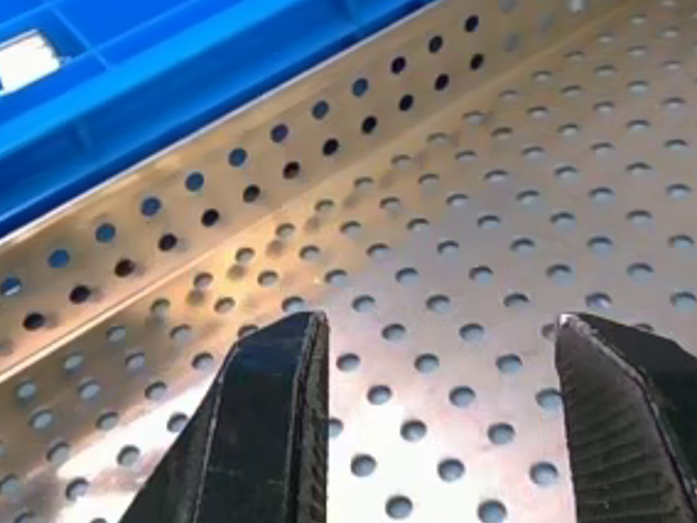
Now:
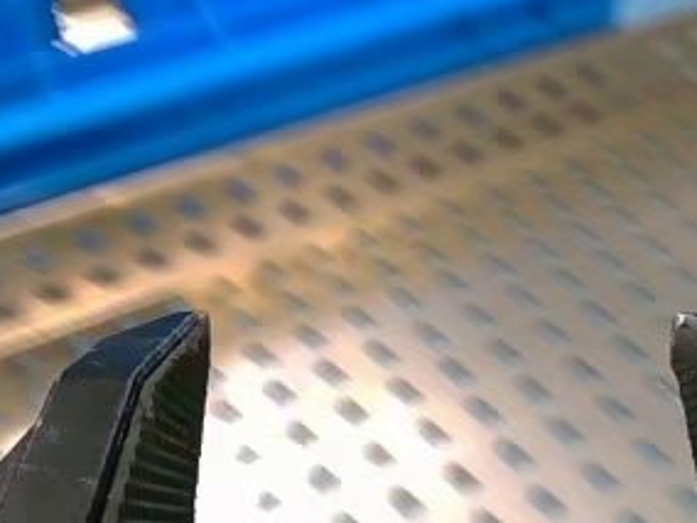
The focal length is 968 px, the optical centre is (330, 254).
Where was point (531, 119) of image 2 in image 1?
[423, 80]
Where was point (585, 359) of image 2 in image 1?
[521, 294]
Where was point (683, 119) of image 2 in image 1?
[574, 48]
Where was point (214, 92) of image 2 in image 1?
[106, 118]
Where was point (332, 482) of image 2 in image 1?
hidden
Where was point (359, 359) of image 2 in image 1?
hidden
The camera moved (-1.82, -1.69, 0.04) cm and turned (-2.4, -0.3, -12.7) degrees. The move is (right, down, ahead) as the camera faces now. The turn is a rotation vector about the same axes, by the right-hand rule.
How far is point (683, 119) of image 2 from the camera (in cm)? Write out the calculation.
In image 1: (574, 48)
Lens distortion: small
Without the rotation = (574, 48) rotated by (2.4, 0.3, 12.7) degrees = (626, 65)
Shift in x = 626 − 683 = -57 px
Pixels from centre = 626 − 330 = 296 px
Depth = (focal length × move right − pixels from centre × move ahead) ÷ shift = (968 × (-1.82) − 296 × 0.04) ÷ (-57) = (-1761.76 − 11.84) ÷ (-57) = -1773.6 ÷ (-57) = 31.1 cm
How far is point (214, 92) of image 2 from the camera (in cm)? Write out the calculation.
In image 1: (106, 118)
Lens distortion: small
Without the rotation = (106, 118) rotated by (2.4, 0.3, 12.7) degrees = (150, 31)
Shift in x = 150 − 214 = -64 px
Pixels from centre = 150 − 330 = -180 px
Depth = (focal length × move right − pixels from centre × move ahead) ÷ shift = (968 × (-1.82) − (-180) × 0.04) ÷ (-64) = (-1761.76 − (-7.2)) ÷ (-64) = -1754.56 ÷ (-64) = 27.4 cm
